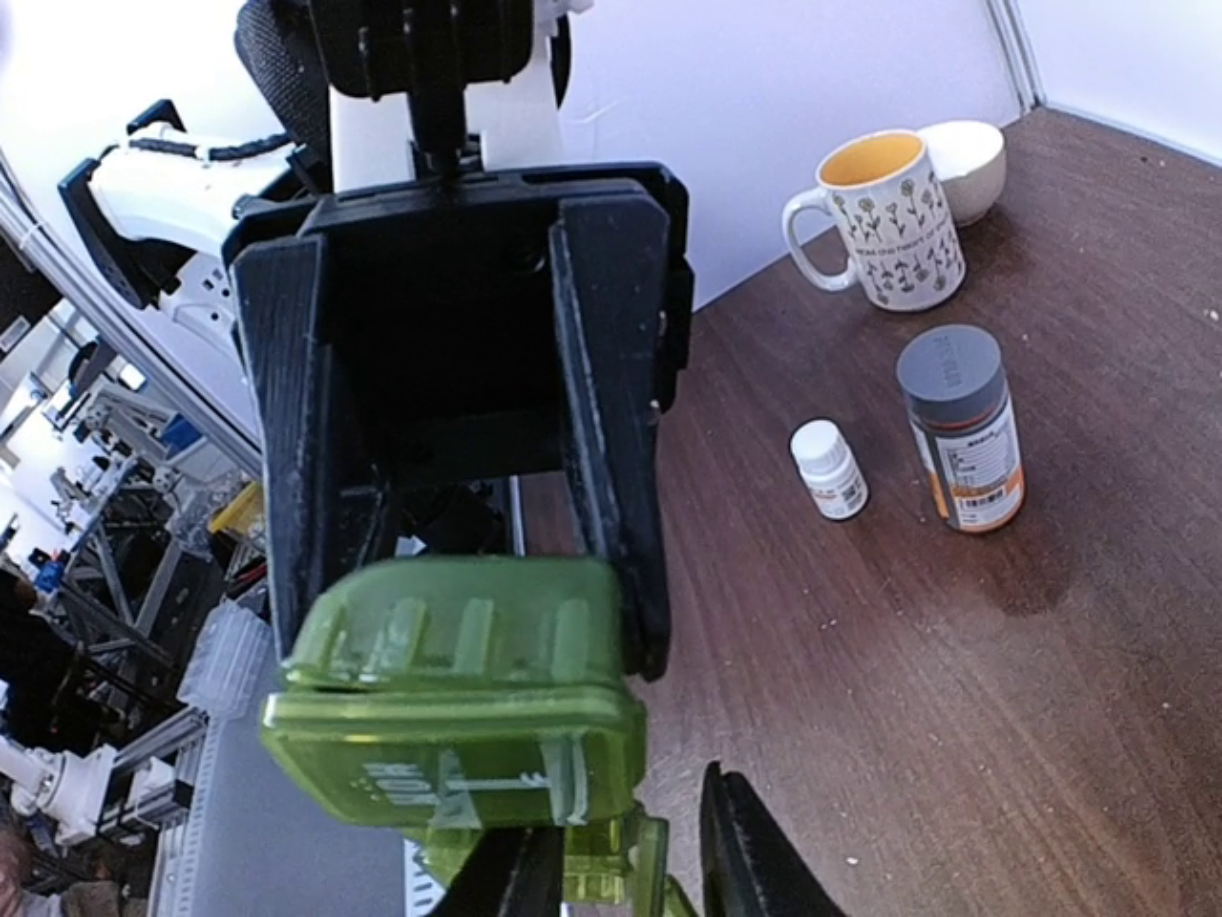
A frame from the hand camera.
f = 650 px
Operator: Hey, could you tell me where the small white bottle sits relative to the gripper camera? Give me x, y, z in inches, with the axes defined as x right, y down, z forward.
Robot: [4.5, 0.1, 13.8]
Operator: Tell me the coordinates of the flowered mug in the camera's frame of reference, where the axes are x right, y down, z forward, in inches.
Robot: [6.9, -7.0, 15.3]
